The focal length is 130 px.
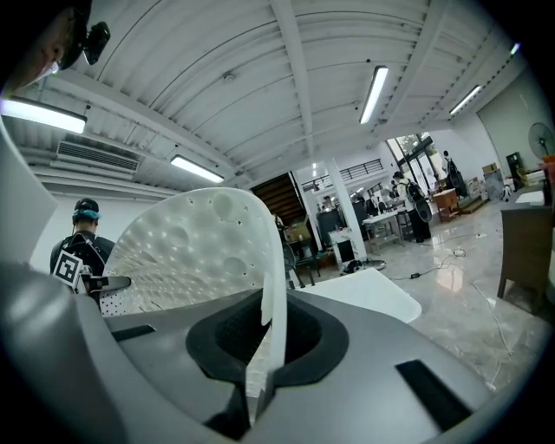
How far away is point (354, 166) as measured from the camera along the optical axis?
472.6 cm

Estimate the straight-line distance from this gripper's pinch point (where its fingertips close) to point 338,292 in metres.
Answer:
1.011

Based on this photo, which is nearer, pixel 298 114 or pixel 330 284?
pixel 330 284

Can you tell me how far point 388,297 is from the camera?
1.836 ft

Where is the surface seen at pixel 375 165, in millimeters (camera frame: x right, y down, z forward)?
(4173, -2430, 4486)

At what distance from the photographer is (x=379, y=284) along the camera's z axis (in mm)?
723

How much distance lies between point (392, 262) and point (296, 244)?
74.28 inches

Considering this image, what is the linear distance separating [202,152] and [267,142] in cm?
121.5

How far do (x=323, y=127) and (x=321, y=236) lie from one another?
2.433m

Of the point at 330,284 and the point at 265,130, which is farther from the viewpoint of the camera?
the point at 265,130

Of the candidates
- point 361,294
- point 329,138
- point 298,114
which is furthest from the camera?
point 329,138

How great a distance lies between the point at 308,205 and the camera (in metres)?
3.238

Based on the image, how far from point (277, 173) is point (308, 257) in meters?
2.225

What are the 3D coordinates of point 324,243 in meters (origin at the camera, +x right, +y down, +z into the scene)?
(1.187, 0.497, 3.057)

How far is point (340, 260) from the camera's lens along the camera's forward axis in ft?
7.704

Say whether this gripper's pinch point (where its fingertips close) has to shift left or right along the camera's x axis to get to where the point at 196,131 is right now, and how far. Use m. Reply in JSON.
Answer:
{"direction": "left", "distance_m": 1.131}

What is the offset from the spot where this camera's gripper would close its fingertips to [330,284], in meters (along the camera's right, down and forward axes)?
(0.489, 0.485, 0.935)

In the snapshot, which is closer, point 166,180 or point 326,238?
point 166,180

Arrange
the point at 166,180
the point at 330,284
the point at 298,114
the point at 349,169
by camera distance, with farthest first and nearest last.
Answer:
the point at 349,169 → the point at 166,180 → the point at 298,114 → the point at 330,284

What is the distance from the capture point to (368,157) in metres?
4.518

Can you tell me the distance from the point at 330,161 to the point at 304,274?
2701mm

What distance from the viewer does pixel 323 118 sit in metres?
1.937

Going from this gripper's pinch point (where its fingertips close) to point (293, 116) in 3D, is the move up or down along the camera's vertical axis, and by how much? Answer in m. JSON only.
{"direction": "up", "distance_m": 1.783}

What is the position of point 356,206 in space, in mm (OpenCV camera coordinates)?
(2013, -399, 2948)

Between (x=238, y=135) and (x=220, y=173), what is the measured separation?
112.0cm

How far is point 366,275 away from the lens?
93.0 cm

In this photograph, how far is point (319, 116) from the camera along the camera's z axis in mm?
1890
